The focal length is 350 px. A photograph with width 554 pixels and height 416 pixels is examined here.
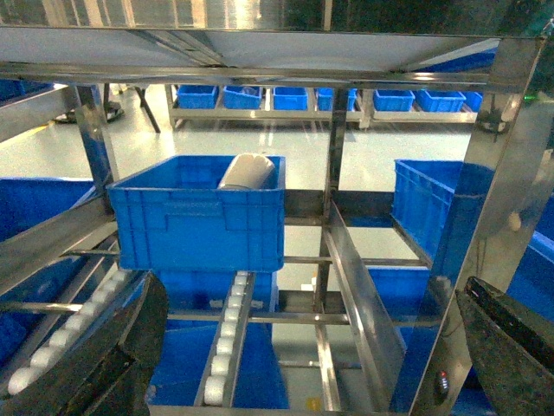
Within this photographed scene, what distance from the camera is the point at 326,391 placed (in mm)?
944

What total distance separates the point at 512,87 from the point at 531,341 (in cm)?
16.0

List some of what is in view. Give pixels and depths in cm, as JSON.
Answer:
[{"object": "steel rack", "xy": [346, 261], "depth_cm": 75.8}]

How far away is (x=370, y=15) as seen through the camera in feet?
0.54

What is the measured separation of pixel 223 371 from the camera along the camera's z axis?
0.44m

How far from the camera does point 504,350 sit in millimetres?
79

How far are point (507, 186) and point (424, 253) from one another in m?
0.62

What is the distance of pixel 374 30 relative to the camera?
169 mm

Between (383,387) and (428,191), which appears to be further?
(428,191)

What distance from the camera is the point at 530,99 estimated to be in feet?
0.59

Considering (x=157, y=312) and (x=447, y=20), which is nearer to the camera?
(x=157, y=312)

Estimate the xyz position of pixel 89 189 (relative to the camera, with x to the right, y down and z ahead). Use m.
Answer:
(-0.639, -0.083, 1.132)

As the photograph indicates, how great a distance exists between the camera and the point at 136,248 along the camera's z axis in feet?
2.13

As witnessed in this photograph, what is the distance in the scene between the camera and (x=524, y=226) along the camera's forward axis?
22.1cm

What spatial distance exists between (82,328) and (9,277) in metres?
0.28

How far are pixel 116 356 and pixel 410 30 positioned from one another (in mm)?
180

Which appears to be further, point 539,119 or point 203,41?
point 203,41

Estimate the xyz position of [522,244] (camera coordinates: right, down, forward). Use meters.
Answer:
(0.157, 0.020, 0.229)
